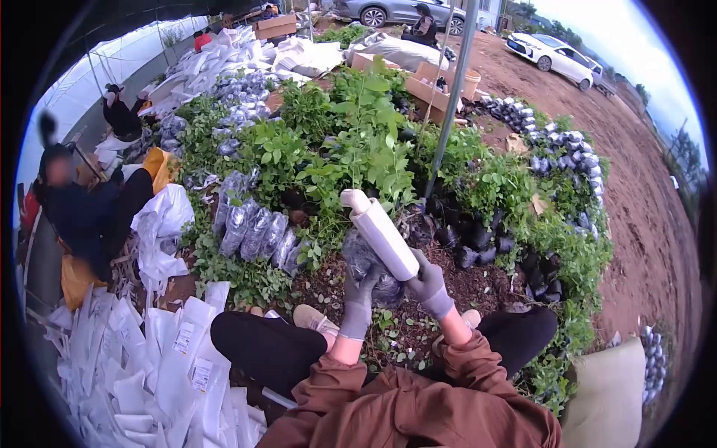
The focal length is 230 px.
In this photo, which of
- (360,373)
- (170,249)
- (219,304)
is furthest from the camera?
(170,249)

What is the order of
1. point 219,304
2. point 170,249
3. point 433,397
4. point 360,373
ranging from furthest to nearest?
point 170,249
point 219,304
point 360,373
point 433,397

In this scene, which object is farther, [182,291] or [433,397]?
[182,291]

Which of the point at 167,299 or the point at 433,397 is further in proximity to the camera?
the point at 167,299

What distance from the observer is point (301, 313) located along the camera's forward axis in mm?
753

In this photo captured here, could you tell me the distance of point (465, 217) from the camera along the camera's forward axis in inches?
37.63

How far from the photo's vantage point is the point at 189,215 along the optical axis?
2.926 ft

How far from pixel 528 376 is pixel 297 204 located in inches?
43.42

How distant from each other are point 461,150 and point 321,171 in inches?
21.08

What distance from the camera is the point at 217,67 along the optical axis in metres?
1.328

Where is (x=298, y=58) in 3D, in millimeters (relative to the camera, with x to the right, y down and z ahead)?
(-653, -1703, 1716)

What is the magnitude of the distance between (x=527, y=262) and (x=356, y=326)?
1.016 meters

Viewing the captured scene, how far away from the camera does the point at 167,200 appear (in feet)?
2.385

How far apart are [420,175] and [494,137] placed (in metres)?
1.150

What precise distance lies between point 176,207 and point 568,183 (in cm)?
234.9

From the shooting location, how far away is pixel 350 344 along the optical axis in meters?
0.380

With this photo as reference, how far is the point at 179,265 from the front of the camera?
770 mm

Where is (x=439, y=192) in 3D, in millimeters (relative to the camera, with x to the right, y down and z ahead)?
(339, -172, 990)

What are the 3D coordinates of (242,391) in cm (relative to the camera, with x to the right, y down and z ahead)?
(-40.8, 53.4, 54.3)

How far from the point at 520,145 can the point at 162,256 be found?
254.3cm

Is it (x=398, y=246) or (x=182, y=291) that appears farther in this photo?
(x=182, y=291)

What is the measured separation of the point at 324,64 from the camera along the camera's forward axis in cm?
188.6

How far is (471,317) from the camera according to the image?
2.590 ft
